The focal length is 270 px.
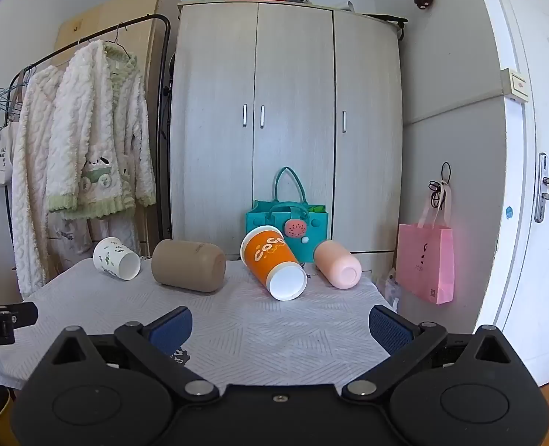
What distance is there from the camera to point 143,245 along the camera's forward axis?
1237 mm

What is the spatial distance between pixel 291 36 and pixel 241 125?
1.614 feet

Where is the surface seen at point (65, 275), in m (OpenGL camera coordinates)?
(-0.416, -0.094, -0.421)

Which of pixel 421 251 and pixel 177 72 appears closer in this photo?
pixel 421 251

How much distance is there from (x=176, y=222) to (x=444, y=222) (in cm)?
107.2

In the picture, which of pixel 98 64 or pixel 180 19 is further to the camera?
pixel 180 19

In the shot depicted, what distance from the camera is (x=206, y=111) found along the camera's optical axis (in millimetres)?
1066

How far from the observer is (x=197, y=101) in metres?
1.053

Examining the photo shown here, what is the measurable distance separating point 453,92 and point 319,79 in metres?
0.576

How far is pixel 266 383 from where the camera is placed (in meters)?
0.224

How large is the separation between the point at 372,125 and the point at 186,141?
82.6cm

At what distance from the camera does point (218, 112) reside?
107.4 centimetres

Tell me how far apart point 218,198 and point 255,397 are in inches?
44.22

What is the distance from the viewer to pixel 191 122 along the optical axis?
3.498 ft

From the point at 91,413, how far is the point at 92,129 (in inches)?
37.05

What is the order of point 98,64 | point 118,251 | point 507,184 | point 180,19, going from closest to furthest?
point 118,251
point 507,184
point 98,64
point 180,19

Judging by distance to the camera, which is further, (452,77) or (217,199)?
(217,199)

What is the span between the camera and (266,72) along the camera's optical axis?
1062mm

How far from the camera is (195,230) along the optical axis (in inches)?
45.46

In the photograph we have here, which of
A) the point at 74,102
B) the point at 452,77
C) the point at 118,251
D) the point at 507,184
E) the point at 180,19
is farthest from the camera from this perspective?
the point at 180,19

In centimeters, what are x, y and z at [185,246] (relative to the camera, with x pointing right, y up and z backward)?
(-13.9, -3.5, -41.0)

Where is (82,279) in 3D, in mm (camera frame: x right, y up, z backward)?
(-360, -98, -416)

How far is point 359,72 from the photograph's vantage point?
1.103 metres
